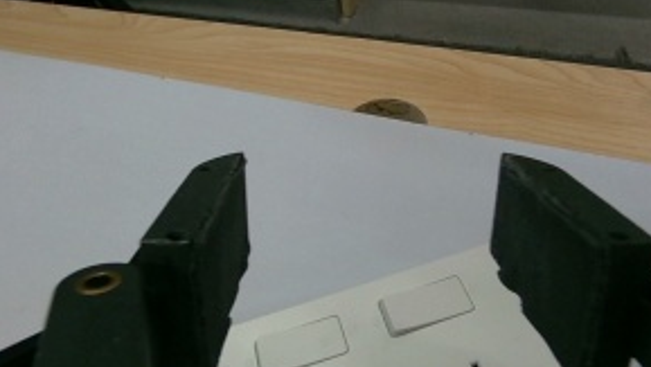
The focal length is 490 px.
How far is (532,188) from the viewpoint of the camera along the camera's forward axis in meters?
0.09

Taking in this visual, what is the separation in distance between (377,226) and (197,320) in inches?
6.06

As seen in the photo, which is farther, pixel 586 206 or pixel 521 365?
pixel 521 365

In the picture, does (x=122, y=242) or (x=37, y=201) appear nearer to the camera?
(x=122, y=242)

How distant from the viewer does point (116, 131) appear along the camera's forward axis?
29.2cm

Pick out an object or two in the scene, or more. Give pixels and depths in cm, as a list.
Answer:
- power strip [381, 361]: 15.7 cm

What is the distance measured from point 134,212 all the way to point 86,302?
19.5cm

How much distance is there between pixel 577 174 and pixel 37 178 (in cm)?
28.3

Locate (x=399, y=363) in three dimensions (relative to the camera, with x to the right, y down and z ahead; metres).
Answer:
(0.023, 0.056, 0.156)

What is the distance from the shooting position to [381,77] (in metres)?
0.33

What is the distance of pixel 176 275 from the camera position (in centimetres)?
7.1

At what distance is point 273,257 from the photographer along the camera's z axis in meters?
0.22

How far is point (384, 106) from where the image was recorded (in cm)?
30.7

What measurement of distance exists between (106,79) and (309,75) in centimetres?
13.9

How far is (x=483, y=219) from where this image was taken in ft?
0.71

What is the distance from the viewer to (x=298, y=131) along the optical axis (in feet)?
0.89

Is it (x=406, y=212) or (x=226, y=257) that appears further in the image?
(x=406, y=212)

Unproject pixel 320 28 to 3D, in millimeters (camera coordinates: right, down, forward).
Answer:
(-13, -477, 1477)
